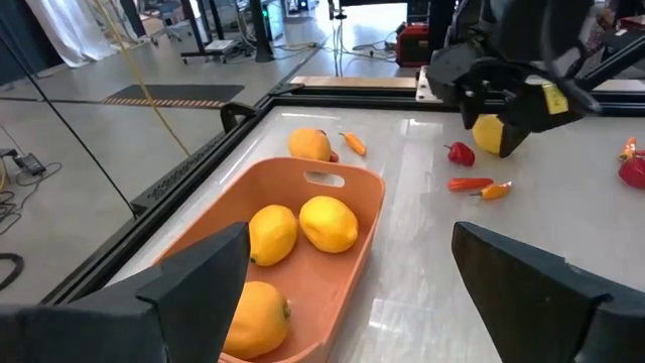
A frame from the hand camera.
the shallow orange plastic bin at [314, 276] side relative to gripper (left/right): Left
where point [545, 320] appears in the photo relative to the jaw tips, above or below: Below
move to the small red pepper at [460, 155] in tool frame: Right: 0.171 m, then down: 0.058 m, then forward: 0.331 m
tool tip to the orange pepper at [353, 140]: 0.406 m
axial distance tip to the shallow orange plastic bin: 0.172 m
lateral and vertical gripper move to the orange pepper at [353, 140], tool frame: Right: 0.032 m, then down: 0.054 m
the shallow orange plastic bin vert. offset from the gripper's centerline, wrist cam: Down: 0.138 m
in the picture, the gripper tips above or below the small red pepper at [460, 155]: Below
